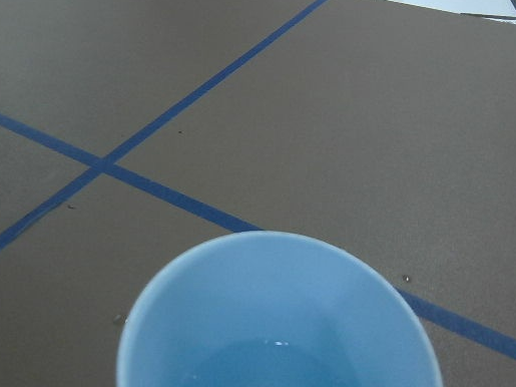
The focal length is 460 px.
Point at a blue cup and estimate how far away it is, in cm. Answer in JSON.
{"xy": [258, 312], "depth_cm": 18.4}
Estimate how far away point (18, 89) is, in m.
0.379
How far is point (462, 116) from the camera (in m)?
0.347
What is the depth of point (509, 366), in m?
0.194
